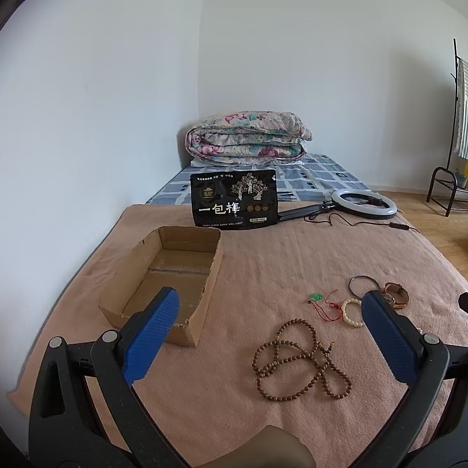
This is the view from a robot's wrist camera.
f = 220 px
How far is the black snack bag at (230, 198) from the clothes rack at (451, 184)? In m, please. Leave out the unit. 2.064
What's your best estimate of how long the black snack bag at (230, 198) is? In m, please. Leave out the unit. 0.233
I'm about to grab the black snack bag at (230, 198). How wide is it? In m, please. Leave out the unit. 0.160
